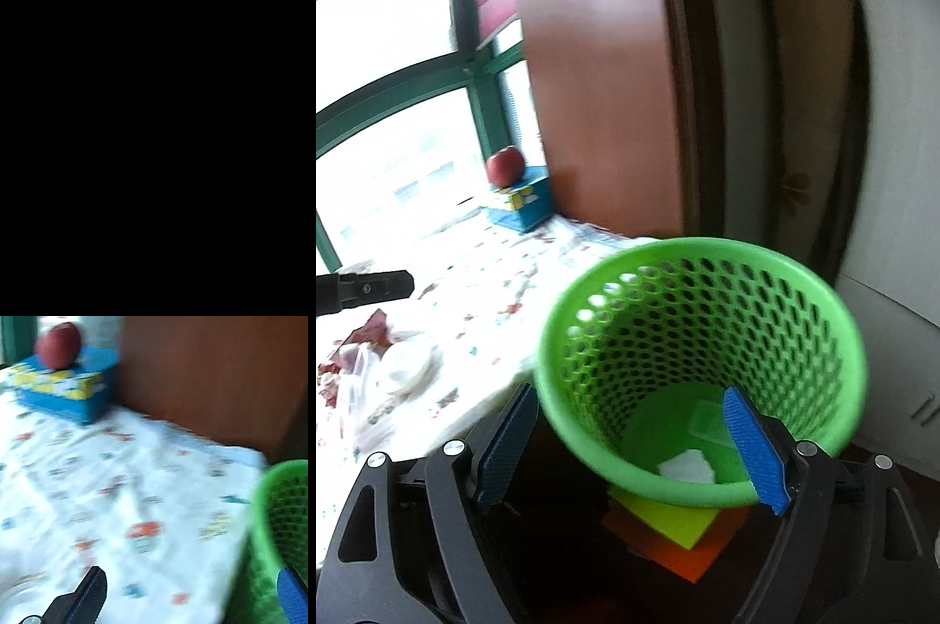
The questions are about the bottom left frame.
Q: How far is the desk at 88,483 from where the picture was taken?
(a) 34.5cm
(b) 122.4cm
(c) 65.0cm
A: (a)
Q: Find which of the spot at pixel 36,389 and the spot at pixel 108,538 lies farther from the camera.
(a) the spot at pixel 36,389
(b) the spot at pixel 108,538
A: (a)
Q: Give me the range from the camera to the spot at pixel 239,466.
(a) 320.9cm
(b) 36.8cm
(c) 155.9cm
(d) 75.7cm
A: (b)
